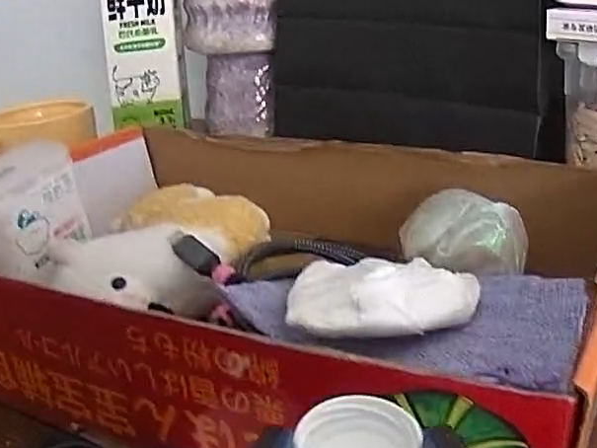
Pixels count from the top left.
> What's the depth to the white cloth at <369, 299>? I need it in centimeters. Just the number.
25.9
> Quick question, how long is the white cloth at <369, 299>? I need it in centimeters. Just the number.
7.4
